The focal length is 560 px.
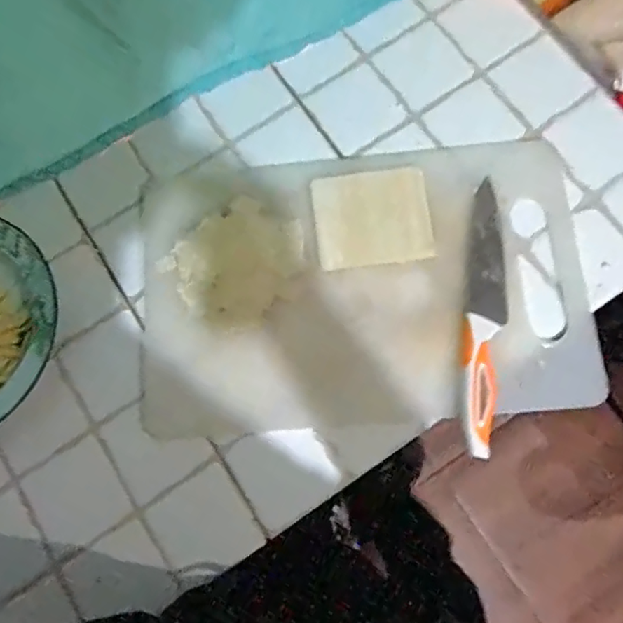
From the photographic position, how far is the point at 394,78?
54.6 centimetres

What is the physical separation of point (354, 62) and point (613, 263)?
313mm

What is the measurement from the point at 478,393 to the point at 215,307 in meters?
0.240

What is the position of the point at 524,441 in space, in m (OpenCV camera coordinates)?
(0.512, 0.312, 1.366)

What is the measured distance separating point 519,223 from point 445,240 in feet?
0.230

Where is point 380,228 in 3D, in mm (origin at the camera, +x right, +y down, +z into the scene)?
(65, -77, 516)

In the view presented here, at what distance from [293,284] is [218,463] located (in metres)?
0.171

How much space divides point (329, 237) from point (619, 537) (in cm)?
121.1

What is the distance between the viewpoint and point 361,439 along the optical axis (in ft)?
1.588

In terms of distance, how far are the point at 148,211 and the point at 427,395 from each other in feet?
1.020

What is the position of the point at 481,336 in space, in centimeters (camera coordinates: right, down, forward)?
(14.4, 2.0, 47.7)

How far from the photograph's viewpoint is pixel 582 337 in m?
0.491

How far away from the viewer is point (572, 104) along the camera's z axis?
52.7 cm

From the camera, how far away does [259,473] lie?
0.486 metres

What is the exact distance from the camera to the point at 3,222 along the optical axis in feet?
1.648

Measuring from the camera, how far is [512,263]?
507 mm

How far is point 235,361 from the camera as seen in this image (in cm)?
50.2

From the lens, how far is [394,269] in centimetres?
51.2
